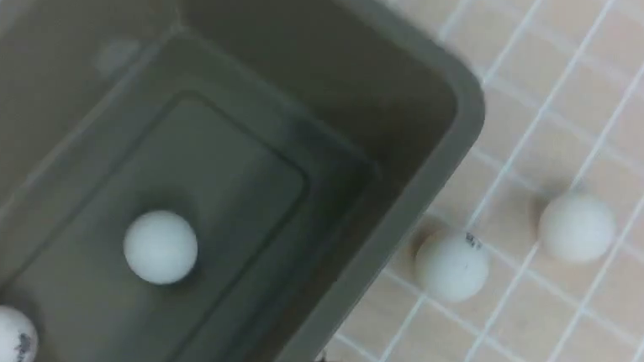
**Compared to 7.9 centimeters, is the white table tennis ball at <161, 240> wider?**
no

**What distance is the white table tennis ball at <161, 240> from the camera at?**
approx. 39.8 centimeters

